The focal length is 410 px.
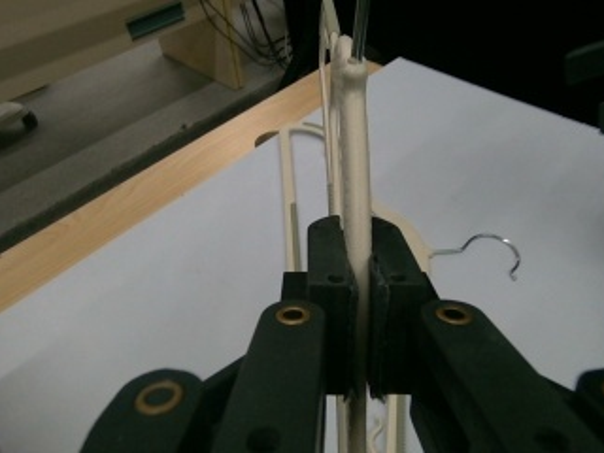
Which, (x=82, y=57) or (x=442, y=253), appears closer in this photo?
(x=442, y=253)

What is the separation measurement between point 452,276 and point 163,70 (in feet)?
6.116

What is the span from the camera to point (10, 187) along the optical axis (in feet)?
4.635

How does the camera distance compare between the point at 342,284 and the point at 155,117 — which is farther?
the point at 155,117

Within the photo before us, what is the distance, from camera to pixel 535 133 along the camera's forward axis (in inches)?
18.76

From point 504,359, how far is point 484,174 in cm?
42.2

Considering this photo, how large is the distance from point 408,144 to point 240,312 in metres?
0.278

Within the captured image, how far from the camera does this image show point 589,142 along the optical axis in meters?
0.458

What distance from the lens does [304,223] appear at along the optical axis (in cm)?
40.7

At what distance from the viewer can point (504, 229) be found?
38.5 cm

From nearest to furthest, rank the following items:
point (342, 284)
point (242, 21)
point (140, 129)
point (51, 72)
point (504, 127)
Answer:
point (342, 284)
point (504, 127)
point (51, 72)
point (140, 129)
point (242, 21)

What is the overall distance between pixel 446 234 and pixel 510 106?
24.2 cm

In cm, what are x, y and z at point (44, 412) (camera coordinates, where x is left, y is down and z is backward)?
(18.9, 13.7, -30.1)

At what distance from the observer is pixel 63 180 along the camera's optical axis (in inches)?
55.79

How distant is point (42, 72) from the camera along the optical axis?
4.001ft

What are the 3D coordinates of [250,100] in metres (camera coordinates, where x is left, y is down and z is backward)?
(0.210, -0.511, -1.670)

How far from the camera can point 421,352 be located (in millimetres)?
69
